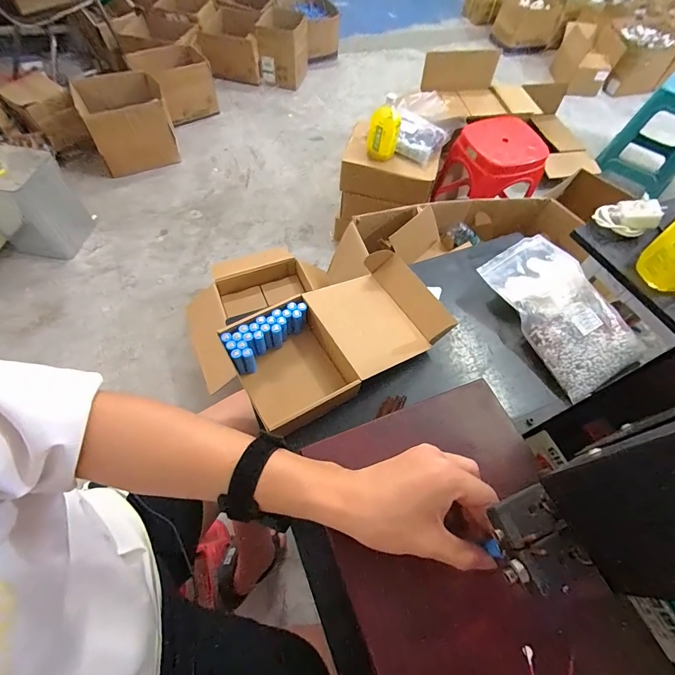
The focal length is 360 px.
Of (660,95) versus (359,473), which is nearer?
(359,473)

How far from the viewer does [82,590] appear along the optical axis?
365 millimetres

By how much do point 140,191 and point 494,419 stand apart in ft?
6.508

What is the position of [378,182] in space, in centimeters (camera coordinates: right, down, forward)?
(16.1, -60.7, 141.0)

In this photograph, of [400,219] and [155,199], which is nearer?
[400,219]

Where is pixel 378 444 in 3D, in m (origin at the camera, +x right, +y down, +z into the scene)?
(0.041, 0.108, 0.364)

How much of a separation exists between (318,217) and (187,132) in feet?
3.023

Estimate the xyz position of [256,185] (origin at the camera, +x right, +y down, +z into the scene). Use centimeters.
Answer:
(-41.4, -78.1, 185.2)

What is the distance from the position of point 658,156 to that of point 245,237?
86.70 inches

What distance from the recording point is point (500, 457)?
0.361 m

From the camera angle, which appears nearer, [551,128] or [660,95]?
[660,95]

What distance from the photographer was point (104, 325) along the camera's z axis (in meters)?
1.396

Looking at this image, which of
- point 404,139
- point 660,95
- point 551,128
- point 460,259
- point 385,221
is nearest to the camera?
point 460,259

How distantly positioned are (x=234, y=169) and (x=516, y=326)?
1765 millimetres

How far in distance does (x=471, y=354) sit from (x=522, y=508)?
333mm

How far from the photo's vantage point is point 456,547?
27.4 centimetres

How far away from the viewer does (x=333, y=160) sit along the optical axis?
1957 millimetres

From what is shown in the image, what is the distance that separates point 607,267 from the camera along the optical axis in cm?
65.1

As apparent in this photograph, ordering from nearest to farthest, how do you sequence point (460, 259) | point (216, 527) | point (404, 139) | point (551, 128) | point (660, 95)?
point (460, 259), point (216, 527), point (404, 139), point (660, 95), point (551, 128)

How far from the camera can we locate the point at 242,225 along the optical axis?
169.3 centimetres

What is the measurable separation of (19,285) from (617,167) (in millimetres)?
2978

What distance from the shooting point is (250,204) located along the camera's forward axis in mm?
1776

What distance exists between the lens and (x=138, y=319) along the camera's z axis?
140.0 centimetres
